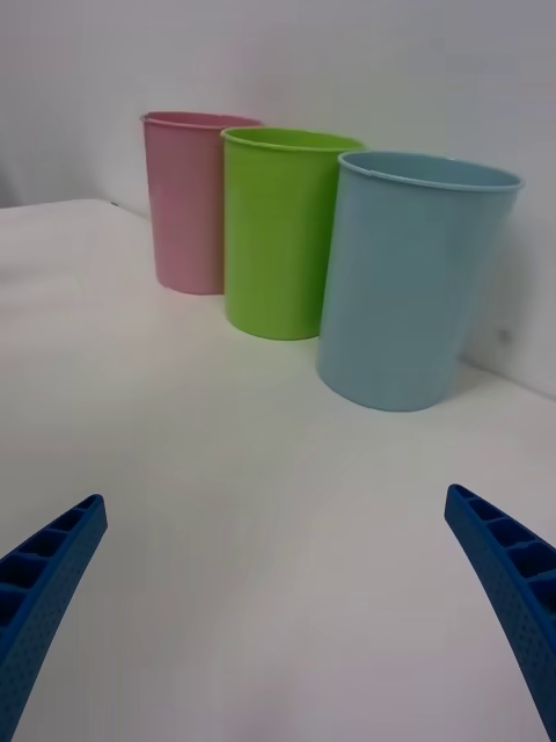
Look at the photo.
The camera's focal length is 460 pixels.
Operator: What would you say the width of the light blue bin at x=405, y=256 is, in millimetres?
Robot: It measures about 136 millimetres.
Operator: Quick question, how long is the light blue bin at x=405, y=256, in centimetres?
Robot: My estimate is 26.4 centimetres.
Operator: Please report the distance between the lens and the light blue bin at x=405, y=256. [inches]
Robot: The depth is 14.9 inches.
